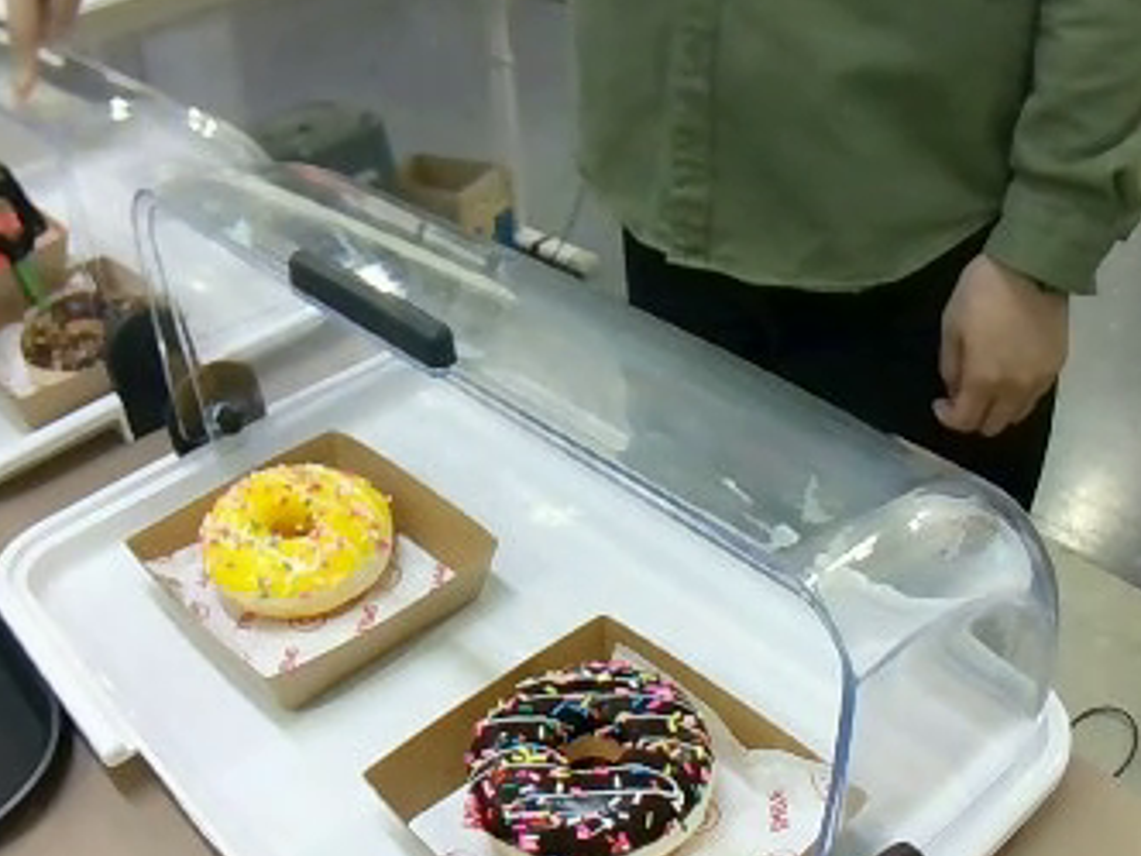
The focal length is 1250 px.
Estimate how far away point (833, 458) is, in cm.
38.8
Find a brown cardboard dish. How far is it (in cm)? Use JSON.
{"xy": [448, 538], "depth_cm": 59.4}
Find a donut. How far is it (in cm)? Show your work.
Pixel: (592, 761)
Edges: (469, 768), (709, 768)
Size in the image = 709 - 469 = 240 px
Real size: about 9.0 cm
Depth = focal length * real size / size in the image = 1250 * 9.0 / 240 = 46.9 cm
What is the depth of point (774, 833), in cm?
45.3
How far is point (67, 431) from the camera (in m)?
0.69
